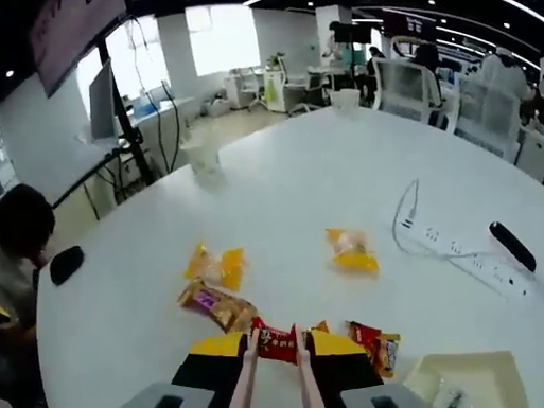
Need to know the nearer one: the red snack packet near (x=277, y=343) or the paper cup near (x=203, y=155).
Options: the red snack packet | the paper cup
the red snack packet
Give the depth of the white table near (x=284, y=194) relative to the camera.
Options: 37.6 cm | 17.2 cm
37.6 cm
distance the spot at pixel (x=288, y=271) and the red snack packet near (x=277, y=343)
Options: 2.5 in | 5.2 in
5.2 in
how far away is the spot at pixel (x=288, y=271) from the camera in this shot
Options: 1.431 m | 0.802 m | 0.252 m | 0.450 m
0.252 m
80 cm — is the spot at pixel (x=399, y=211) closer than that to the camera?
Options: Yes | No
Yes
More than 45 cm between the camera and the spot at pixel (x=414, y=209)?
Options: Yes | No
No
